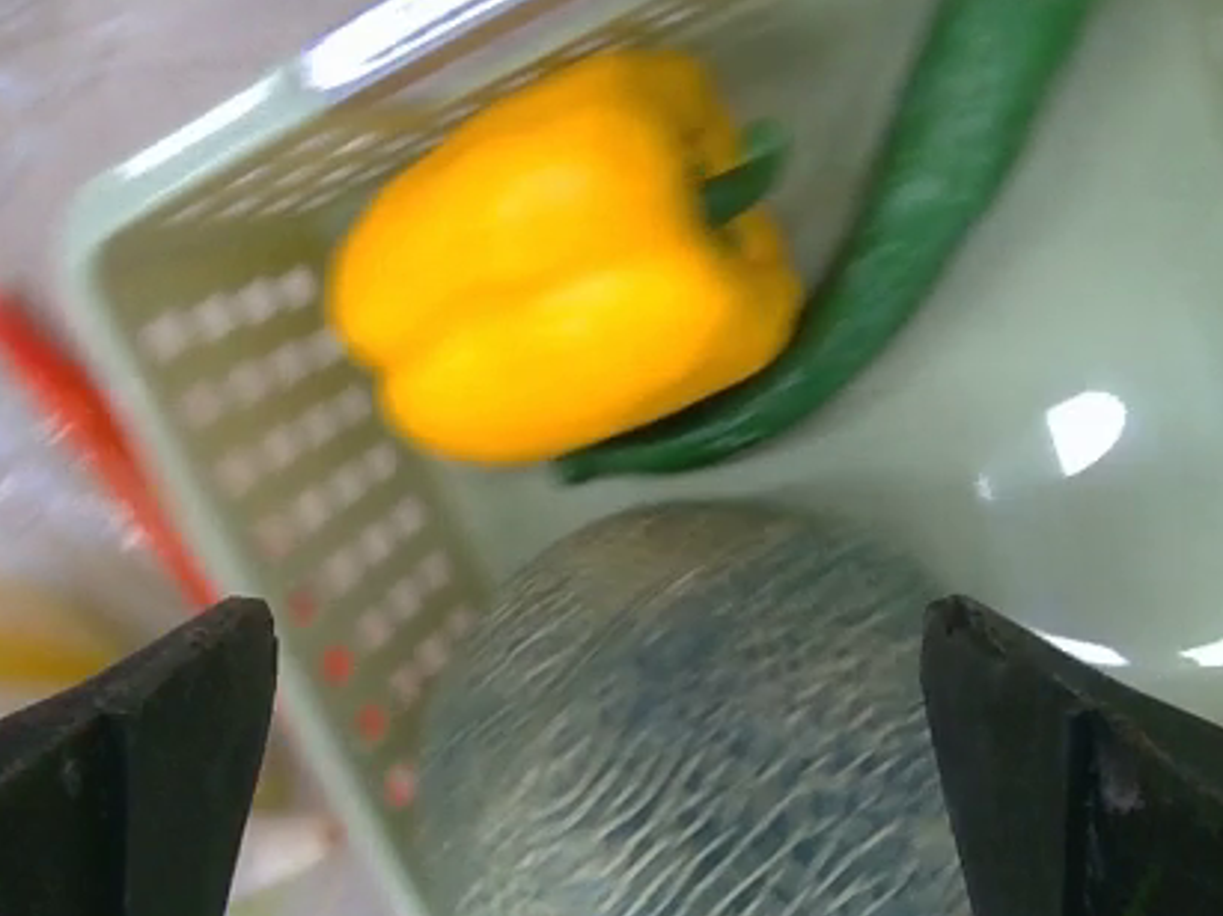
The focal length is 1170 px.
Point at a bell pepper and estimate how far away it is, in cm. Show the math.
Pixel: (549, 284)
Edge pixels: (362, 360), (769, 170)
Size in pixels = sqrt((769 - 362)**2 + (360 - 170)**2) = 449 px
True size ~ 8.5 cm
Depth = focal length * true size / size in pixels = 1170 * 8.5 / 449 = 22.1 cm
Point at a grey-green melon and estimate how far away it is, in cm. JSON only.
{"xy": [688, 855], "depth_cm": 17.5}
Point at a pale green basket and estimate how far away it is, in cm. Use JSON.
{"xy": [1191, 417], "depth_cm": 24.7}
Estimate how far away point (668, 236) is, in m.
0.196
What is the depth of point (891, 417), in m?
0.264
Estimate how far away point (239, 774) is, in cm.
13.5
